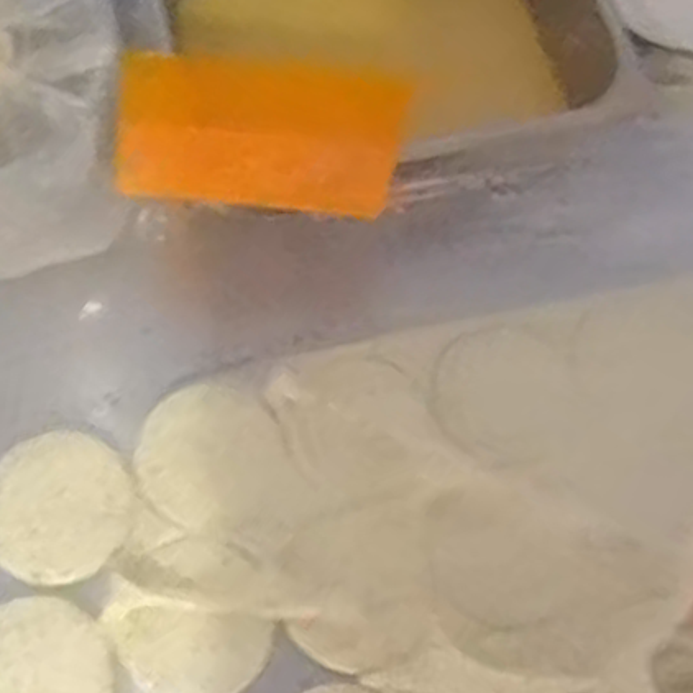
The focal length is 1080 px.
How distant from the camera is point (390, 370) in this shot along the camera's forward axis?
0.749 meters

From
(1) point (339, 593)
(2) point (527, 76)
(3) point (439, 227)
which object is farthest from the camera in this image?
(2) point (527, 76)

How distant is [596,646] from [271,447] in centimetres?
23.7

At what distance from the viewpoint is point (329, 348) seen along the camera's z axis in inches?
29.79

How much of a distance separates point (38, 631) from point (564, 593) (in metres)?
0.326

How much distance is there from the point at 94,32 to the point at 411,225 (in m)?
0.267

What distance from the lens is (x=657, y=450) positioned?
73.8 centimetres

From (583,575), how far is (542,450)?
83 mm

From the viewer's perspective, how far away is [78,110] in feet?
2.253

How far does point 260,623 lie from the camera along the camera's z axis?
2.213 feet

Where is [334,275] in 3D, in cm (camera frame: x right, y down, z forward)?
(-0.9, -5.3, 78.6)

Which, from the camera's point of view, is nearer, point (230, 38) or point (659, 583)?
point (659, 583)

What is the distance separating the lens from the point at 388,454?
2.315ft

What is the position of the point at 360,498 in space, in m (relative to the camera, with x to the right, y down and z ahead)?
(0.009, 0.096, 0.701)

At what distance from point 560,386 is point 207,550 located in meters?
0.264

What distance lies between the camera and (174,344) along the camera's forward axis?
0.762 meters

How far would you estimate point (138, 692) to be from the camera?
0.661m

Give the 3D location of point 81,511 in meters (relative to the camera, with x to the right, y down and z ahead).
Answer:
(-0.170, 0.105, 0.694)

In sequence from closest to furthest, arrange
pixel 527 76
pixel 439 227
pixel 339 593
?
pixel 339 593, pixel 439 227, pixel 527 76

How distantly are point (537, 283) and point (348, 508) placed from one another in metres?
0.221

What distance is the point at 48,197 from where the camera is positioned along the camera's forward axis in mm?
694

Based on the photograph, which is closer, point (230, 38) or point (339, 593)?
point (339, 593)

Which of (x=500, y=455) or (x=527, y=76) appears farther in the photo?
(x=527, y=76)
